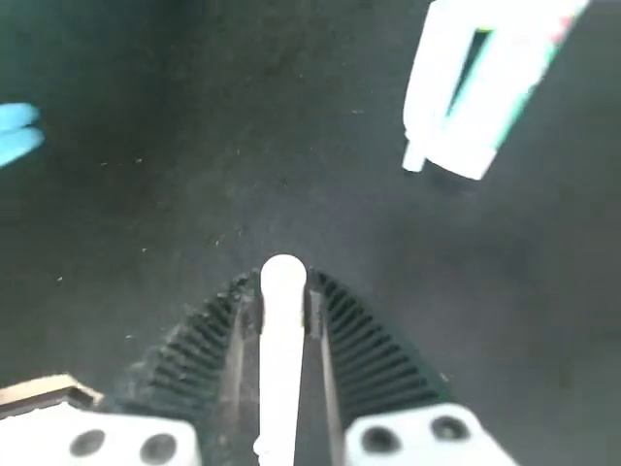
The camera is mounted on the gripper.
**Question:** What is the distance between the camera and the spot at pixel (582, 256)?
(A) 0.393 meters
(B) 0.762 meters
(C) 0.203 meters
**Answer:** C

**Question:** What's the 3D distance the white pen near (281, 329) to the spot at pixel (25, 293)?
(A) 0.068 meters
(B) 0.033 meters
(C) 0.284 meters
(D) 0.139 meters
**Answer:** D

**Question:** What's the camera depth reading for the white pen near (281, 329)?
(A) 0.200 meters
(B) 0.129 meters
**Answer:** B

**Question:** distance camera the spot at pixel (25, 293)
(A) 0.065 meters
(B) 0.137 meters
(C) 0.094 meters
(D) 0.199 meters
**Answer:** D

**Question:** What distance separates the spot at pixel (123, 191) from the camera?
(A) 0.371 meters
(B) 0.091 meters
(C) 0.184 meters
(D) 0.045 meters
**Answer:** C

